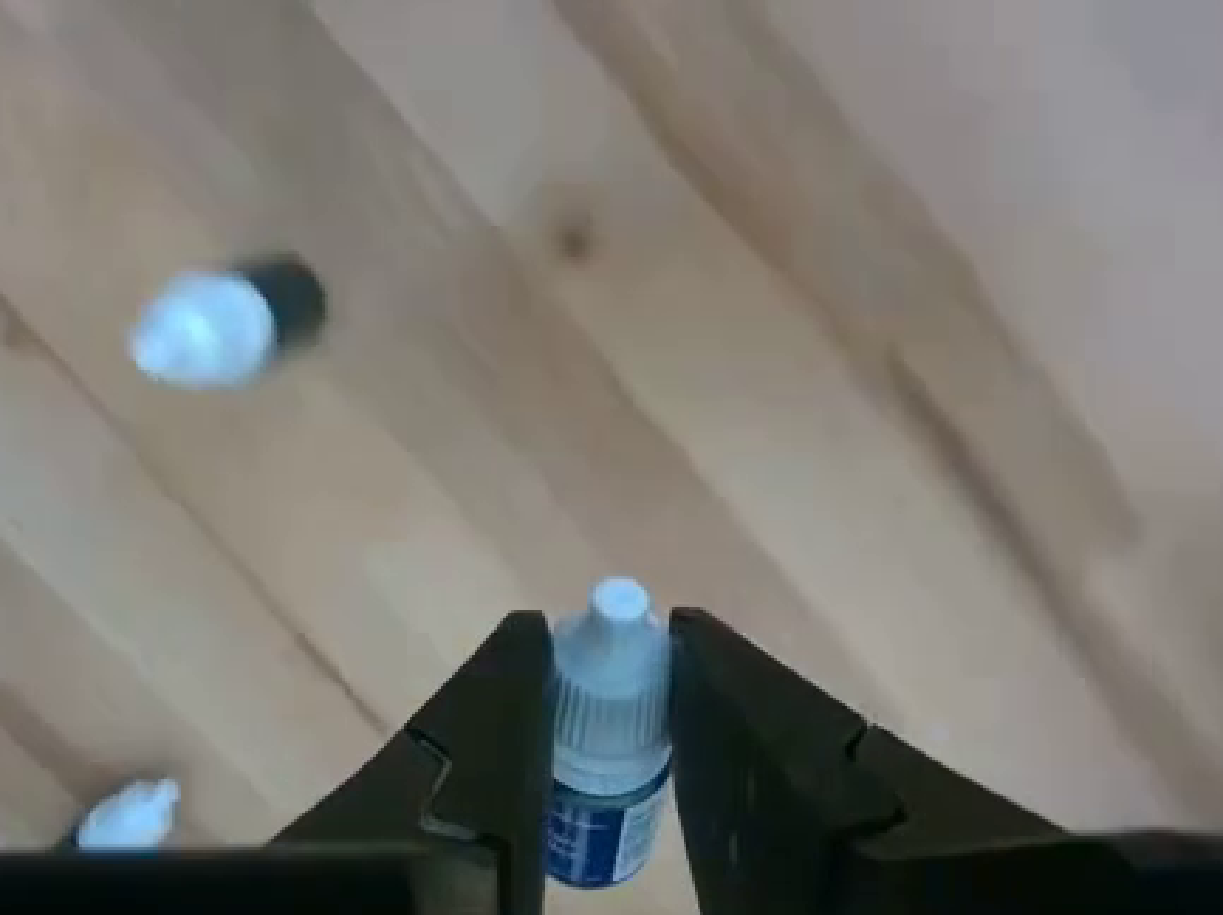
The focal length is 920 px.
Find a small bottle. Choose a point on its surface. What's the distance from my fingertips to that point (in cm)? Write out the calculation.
Where the fingertips would meet: at (626, 658), depth ≈ 10.9 cm
Small bottle: at (224, 320), depth ≈ 14.6 cm
Forward = object depth − fingertip depth = 14.6 − 10.9 = 3.7 cm
Right of the fingertips ≈ -6.0 cm
Down from the fingertips ≈ -4.7 cm
Straight-line distance = √(forward² + right² + down²) = √(3.7² + (-6.0)² + (-4.7)²) = 8.5 cm
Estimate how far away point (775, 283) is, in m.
0.166
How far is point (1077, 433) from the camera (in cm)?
16.7
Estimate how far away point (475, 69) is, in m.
0.161
